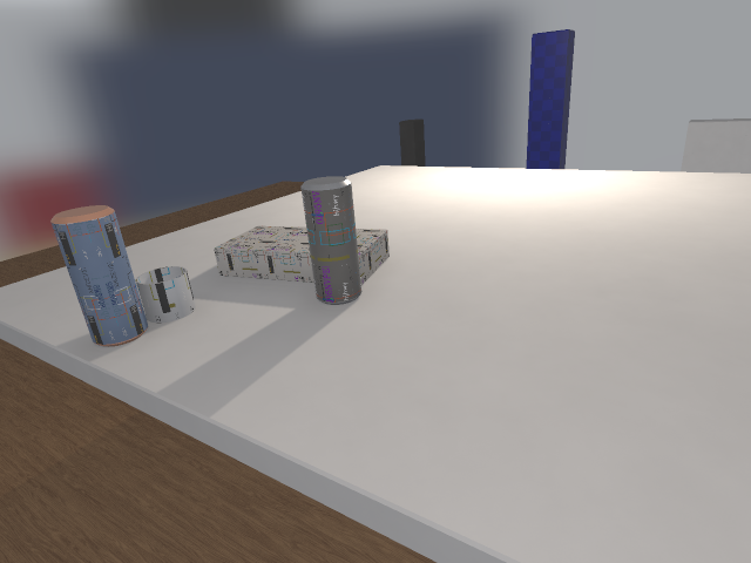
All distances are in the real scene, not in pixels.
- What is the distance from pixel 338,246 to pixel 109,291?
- 8.9 inches.
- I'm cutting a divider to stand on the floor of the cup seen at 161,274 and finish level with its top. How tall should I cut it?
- 1.7 inches.
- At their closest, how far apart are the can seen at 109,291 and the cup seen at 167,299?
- 0.3 inches.
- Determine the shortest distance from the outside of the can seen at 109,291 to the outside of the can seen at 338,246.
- 7.1 inches.
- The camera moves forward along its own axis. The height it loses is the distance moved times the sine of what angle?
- 22°.
